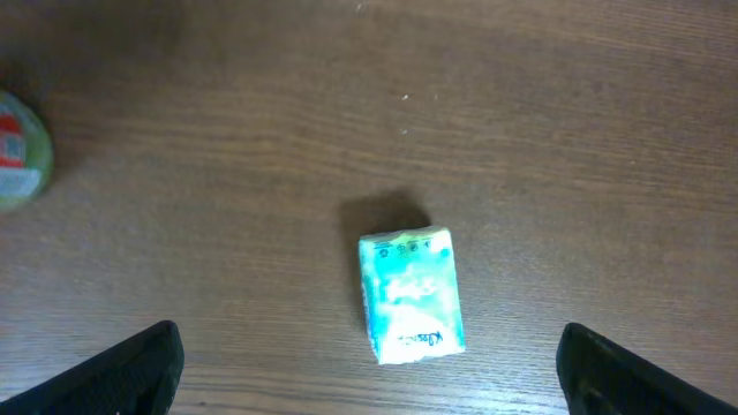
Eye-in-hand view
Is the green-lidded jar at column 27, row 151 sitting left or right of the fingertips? Left
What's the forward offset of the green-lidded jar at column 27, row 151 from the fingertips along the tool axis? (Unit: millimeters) ~110 mm
